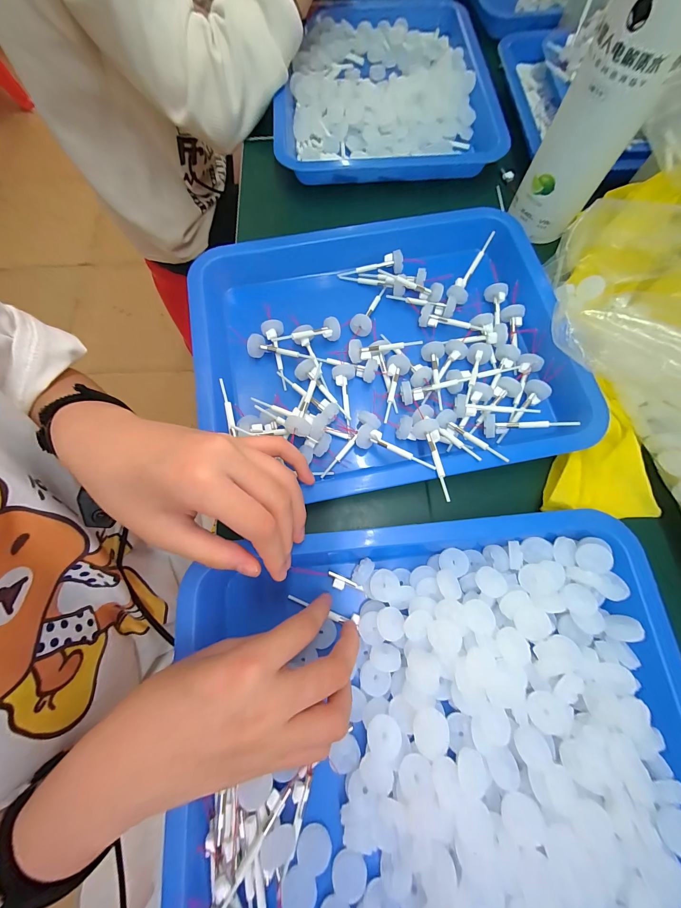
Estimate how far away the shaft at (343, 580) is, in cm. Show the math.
Edges: (328, 575), (364, 590)
Actual size: about 3.0 cm
Size in pixels = sqrt((364 - 328)^2 + (590 - 575)^2) = 39 px
Focal length: about 310 px
Depth = focal length * actual size / size in pixels = 310 * 3.0 / 39 = 23.8 cm
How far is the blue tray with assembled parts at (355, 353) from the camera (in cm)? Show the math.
Edges: (198, 424), (570, 358)
Actual size: about 35.1 cm
Size in pixels = sqrt((570 - 198)^2 + (424 - 358)^2) = 378 px
Depth = focal length * actual size / size in pixels = 310 * 35.1 / 378 = 28.8 cm
